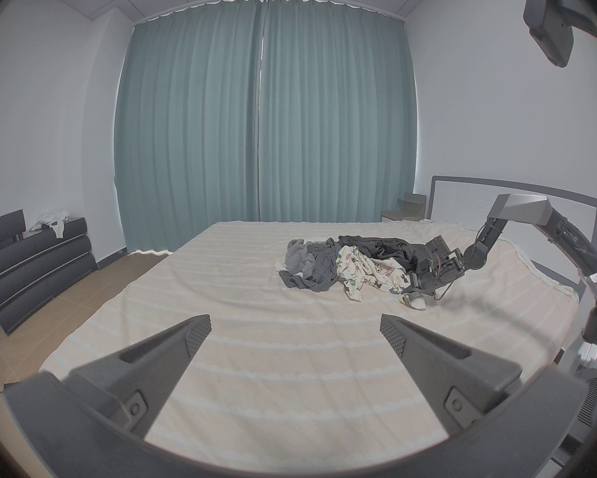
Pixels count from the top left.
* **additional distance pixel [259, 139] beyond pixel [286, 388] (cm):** 120.2
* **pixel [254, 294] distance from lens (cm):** 54.4
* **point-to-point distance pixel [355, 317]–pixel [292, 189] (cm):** 139.0
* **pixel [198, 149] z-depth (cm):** 145.3
